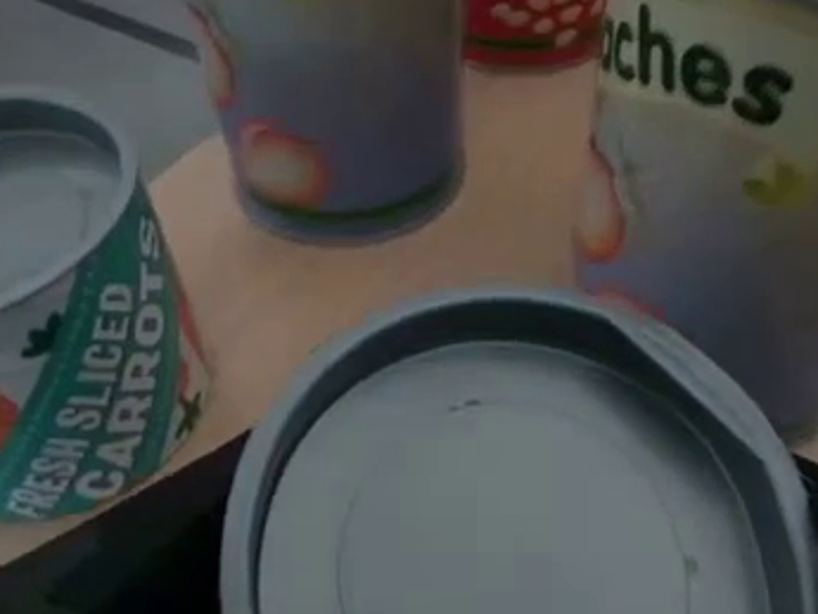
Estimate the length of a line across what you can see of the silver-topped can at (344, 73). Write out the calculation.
Physical size ≈ 6.0 cm
Endpoints: (205, 73), (458, 73)
Size in the image = 458 - 205 = 253 px
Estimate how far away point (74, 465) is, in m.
0.15
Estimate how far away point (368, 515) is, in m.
0.09
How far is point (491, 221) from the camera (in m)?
0.21
